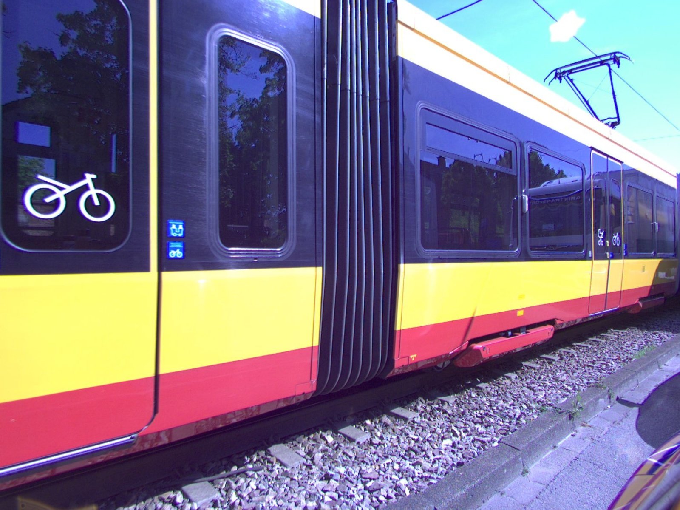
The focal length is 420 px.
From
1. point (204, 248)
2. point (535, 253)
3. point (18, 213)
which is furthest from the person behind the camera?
point (535, 253)

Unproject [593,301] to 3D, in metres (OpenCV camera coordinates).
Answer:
(3.73, 0.66, 6.41)

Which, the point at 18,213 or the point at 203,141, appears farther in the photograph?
the point at 203,141

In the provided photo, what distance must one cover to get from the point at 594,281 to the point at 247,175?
568 cm

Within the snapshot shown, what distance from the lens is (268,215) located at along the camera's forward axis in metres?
2.49

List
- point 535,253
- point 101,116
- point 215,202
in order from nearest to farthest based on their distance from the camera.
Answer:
point 101,116, point 215,202, point 535,253

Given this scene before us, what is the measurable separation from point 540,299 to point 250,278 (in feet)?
12.7

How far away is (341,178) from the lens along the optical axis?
9.56 feet

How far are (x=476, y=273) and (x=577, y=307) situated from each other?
9.03 ft

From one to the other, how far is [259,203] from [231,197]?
0.52 ft

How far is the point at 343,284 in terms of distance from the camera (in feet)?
9.58

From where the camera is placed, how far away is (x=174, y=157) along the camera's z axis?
2281 mm

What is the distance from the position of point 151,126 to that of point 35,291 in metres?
0.88

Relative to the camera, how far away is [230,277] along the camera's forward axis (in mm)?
2497

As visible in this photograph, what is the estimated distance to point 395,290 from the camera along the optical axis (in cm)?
329

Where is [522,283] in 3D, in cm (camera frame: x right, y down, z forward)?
(202, 30, 477)

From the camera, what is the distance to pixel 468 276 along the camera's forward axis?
401cm

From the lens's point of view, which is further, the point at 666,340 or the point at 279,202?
the point at 666,340

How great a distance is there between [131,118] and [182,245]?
0.66m

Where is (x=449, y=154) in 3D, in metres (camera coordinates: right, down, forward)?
(0.94, -0.84, 3.70)

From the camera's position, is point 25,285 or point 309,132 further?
point 309,132

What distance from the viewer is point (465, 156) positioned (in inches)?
161

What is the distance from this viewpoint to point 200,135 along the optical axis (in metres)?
2.34
